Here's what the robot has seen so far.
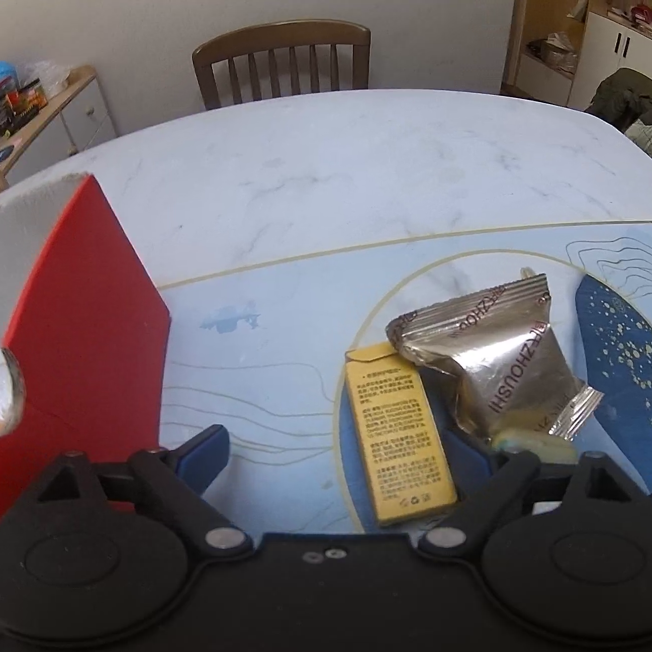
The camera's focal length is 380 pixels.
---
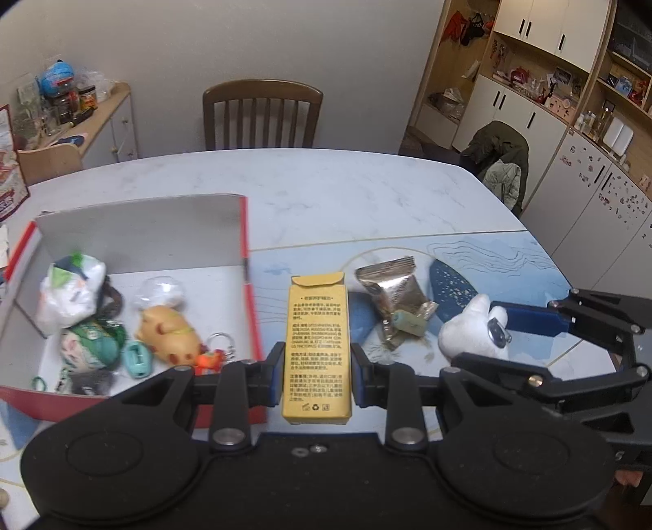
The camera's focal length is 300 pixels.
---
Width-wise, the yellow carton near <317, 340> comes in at 1.2 inches.
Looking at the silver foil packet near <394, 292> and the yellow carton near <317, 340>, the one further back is the silver foil packet.
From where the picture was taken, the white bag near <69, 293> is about 9.0 inches away.
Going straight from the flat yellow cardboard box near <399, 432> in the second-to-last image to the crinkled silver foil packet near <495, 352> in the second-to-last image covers 2.0 inches.
